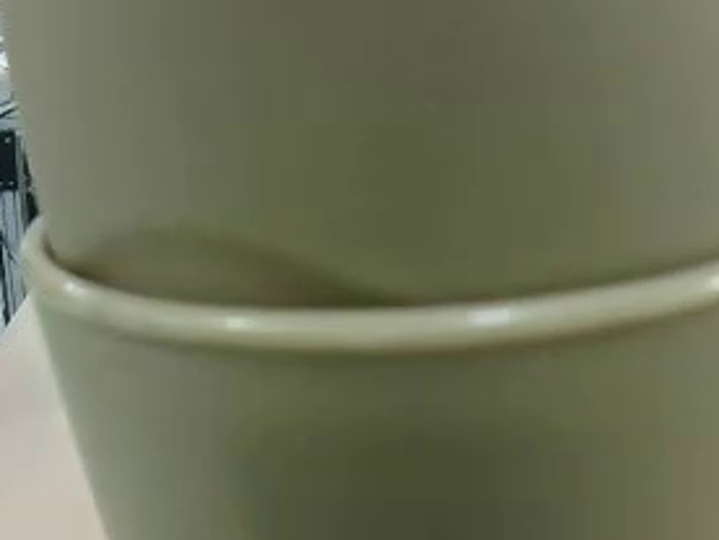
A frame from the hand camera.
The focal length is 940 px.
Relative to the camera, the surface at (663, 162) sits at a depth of 2.2in.
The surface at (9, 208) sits 95.8in from the camera.
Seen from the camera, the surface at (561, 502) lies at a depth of 2.5in.
